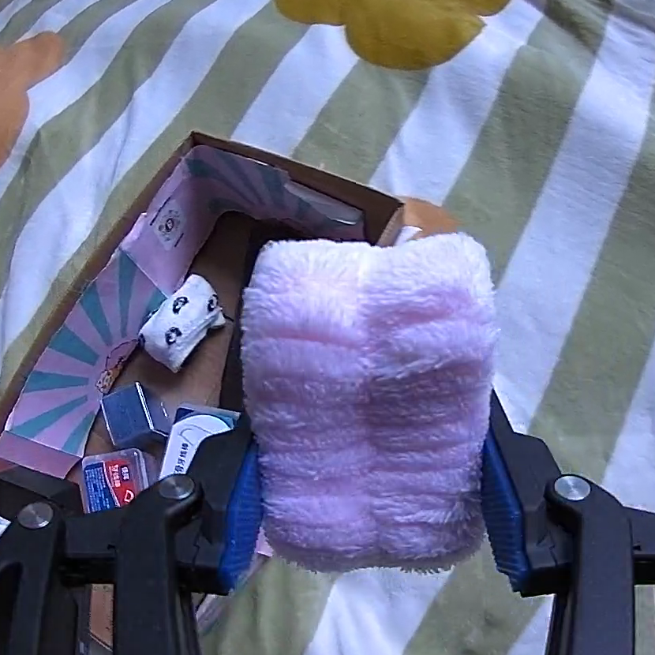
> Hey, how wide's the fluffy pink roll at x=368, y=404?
4.8 centimeters
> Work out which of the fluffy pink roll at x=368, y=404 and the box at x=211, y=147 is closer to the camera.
The fluffy pink roll
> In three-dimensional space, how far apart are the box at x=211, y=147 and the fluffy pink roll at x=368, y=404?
28.6 centimeters
